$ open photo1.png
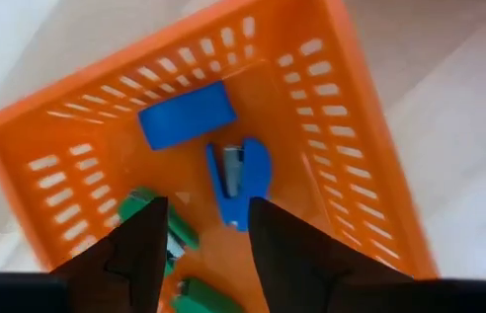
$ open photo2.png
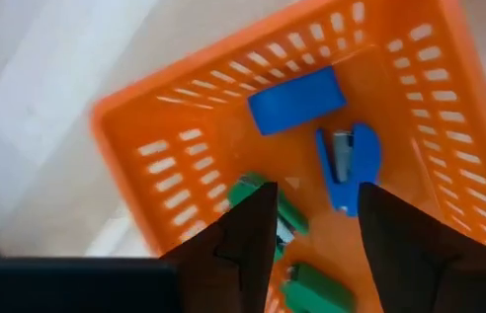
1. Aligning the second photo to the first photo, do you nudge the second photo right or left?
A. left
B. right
A.
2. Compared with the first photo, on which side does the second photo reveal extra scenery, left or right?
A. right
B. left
B.
